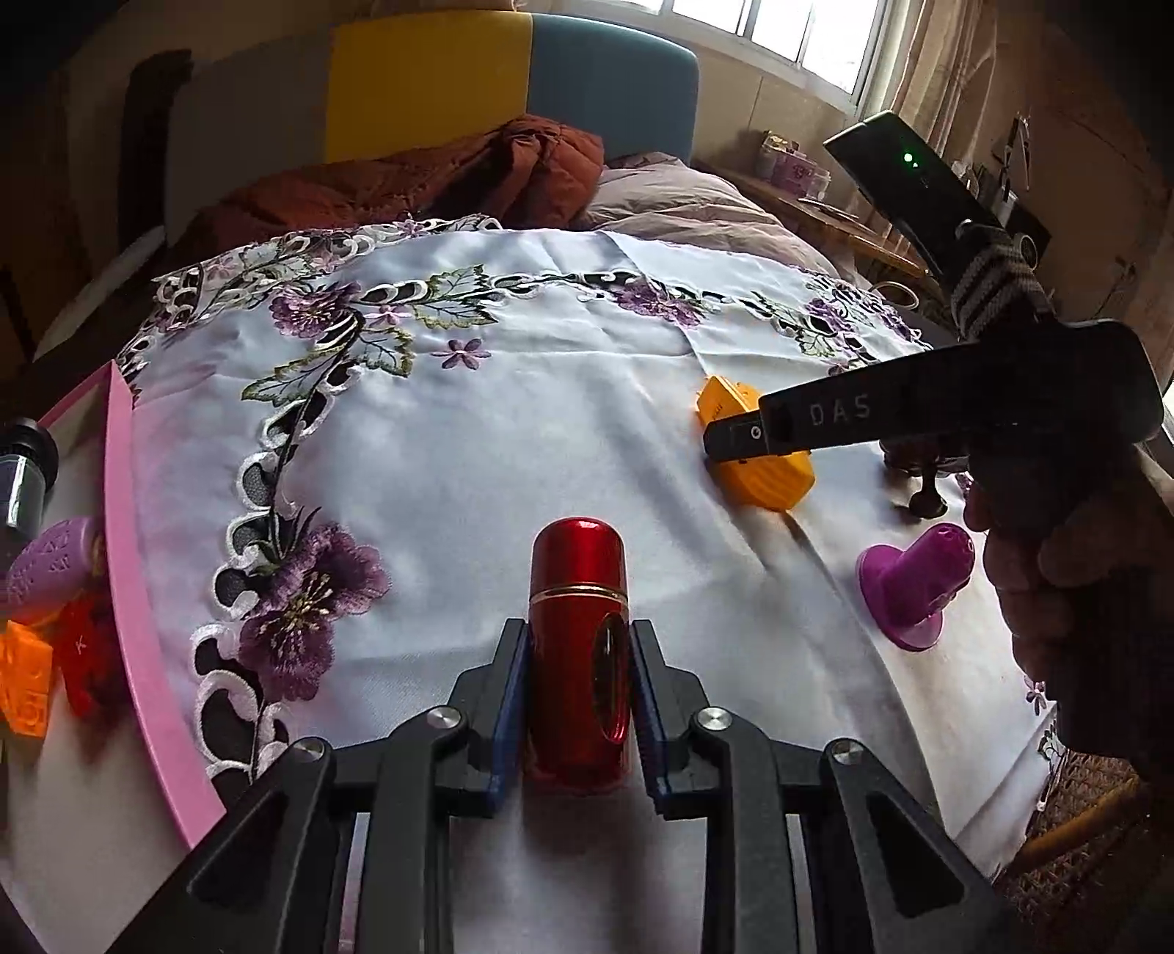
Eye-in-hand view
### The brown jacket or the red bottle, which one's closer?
The red bottle

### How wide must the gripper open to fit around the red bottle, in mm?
23 millimeters

